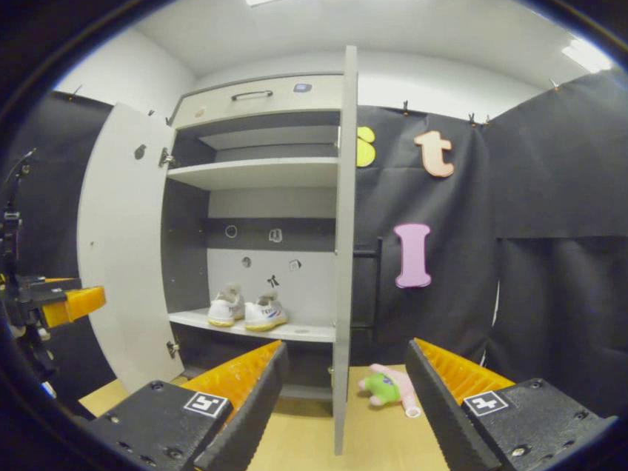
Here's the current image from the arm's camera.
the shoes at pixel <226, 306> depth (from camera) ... 534mm
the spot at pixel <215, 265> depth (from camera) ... 794mm
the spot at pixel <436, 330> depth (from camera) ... 900mm
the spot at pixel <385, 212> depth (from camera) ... 984mm
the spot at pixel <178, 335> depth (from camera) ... 560mm
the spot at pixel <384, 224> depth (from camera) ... 980mm
